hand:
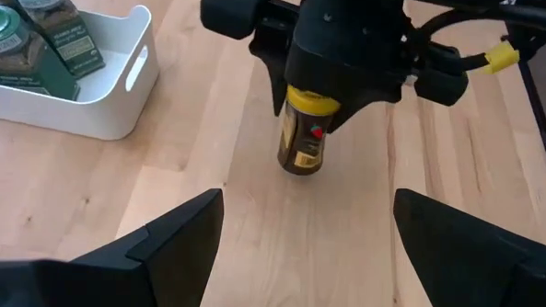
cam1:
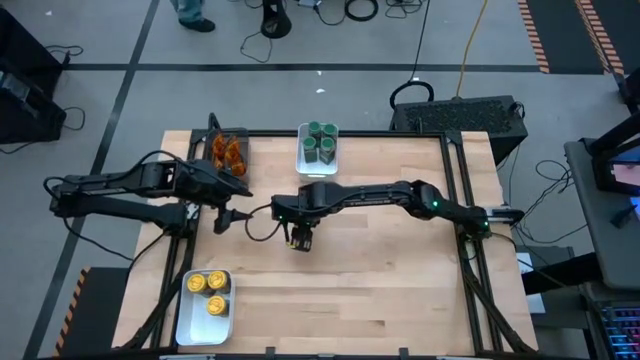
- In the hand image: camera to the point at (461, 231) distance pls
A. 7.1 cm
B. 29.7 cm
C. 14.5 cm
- A
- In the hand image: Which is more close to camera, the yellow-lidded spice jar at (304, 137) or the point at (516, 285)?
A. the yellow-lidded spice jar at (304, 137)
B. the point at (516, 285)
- B
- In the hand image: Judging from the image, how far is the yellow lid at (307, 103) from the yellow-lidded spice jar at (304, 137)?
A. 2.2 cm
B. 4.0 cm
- B
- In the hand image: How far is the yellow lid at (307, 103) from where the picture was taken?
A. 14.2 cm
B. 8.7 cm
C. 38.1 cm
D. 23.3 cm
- D
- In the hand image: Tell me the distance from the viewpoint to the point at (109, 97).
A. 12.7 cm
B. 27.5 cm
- B
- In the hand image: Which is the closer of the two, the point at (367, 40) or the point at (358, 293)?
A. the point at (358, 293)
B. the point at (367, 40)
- B
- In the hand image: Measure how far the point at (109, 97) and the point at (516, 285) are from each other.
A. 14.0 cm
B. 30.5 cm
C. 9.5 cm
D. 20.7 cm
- B
